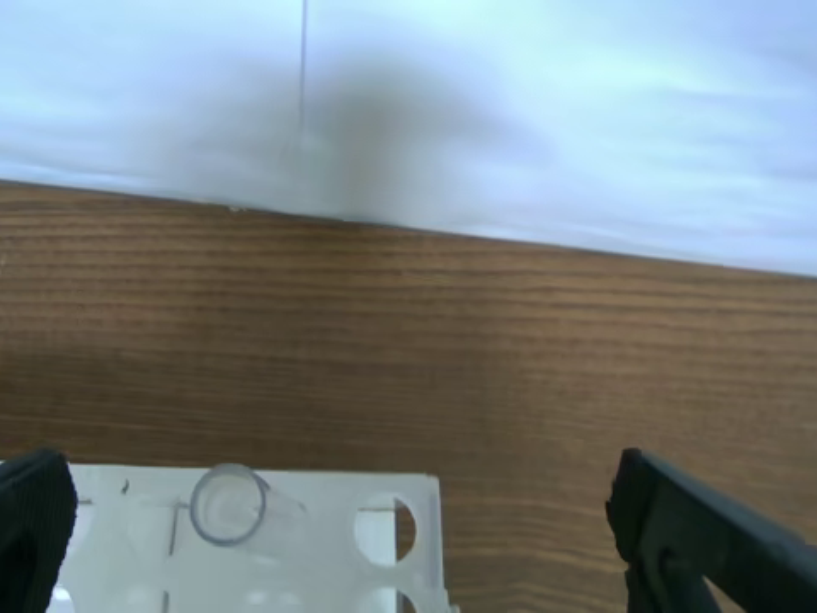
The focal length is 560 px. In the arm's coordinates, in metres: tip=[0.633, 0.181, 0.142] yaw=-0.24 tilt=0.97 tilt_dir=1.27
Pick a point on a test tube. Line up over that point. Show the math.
Test tube: at (264, 530)
Where the gripper would land: (322, 523)
Offset right in the image ≈ -0.016 m
Offset up in the image ≈ -0.002 m
Image right, in the arm's axes = (cos(yaw), sin(yaw)) = (cos(-0.24), sin(-0.24)) = (0.971, -0.238)
Image up, in the arm's axes = (-sin(yaw), cos(yaw)) = (0.238, 0.971)
Move = offset right · image right + offset up · image up = -0.016 · (0.971, -0.238) + (-0.002) · (0.238, 0.971) = (-0.016, 0.002) m
New position = tip + move = (0.633, 0.181) + (-0.016, 0.002) = (0.617, 0.183) m
Distance to move = √((-0.016)² + 0.002²) = 0.016 m
Lined up to begin with (within 0.02 m)? 0.016 < 0.02, so yes
